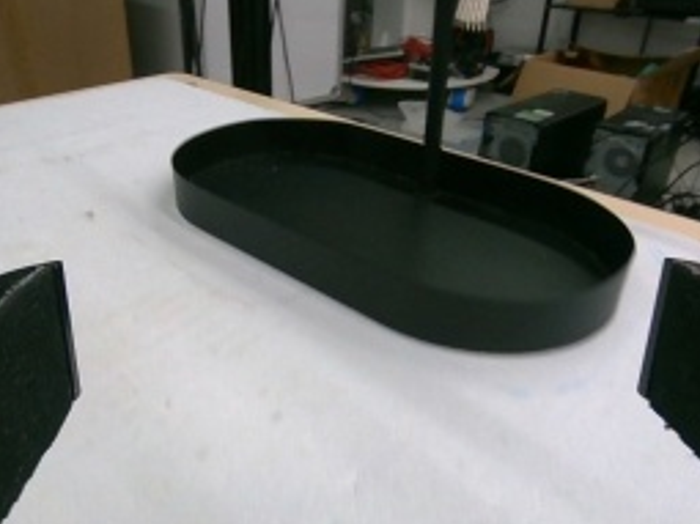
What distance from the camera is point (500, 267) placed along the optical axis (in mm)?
338

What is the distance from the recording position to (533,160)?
161.5cm

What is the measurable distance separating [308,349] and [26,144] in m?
0.368

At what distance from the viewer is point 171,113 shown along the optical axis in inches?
22.08

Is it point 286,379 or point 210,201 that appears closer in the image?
point 286,379

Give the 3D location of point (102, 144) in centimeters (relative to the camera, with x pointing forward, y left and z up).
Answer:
(48.8, 21.0, 10.0)

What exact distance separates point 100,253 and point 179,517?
0.190m

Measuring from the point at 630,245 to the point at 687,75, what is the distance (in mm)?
2350

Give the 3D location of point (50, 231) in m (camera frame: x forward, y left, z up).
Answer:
(0.351, 0.185, 0.019)

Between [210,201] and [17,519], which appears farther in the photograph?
[210,201]

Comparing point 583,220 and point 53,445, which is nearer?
point 53,445

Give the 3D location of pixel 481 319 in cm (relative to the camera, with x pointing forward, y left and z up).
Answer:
(26.2, -5.6, -2.5)

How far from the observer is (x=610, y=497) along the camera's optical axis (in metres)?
0.208

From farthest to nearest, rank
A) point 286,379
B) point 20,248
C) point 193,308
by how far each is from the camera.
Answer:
1. point 20,248
2. point 193,308
3. point 286,379

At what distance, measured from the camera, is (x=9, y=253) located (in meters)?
0.327

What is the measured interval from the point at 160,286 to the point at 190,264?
0.97 inches

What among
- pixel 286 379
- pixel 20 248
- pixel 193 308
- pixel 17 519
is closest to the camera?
pixel 17 519

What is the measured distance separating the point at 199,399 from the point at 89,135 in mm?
359

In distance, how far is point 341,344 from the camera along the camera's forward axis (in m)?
0.265

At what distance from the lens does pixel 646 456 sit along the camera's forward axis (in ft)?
0.736

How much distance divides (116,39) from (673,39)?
2231mm

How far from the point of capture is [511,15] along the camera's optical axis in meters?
3.160

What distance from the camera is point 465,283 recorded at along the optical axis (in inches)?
12.67
